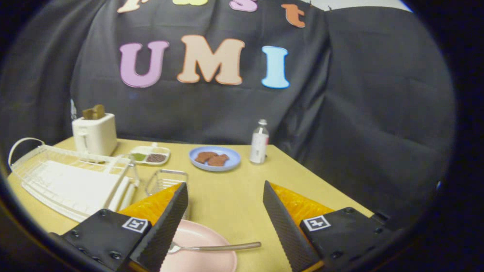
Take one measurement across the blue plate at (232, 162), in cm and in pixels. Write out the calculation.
Actual size ≈ 19.7 cm
Opposite edges: (190, 158), (240, 158)
Size in the image = 240 − 190 = 50 px
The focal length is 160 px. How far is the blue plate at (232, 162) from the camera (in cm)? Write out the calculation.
Distance from the camera = focal length × actual size / size in the image = 160 × 19.7 / 50 = 63.0 cm
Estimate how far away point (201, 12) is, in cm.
73.9
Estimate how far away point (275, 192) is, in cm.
11.6
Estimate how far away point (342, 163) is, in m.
0.780
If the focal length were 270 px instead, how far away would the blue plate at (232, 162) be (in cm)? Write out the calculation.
Distance from the camera = focal length × actual size / size in the image = 270 × 19.7 / 50 = 106.4 cm
